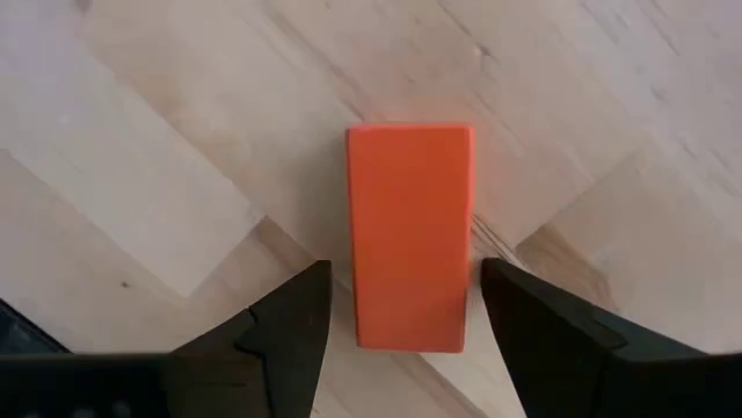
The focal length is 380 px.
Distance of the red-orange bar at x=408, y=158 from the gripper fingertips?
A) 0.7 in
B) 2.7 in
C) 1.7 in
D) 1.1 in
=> C
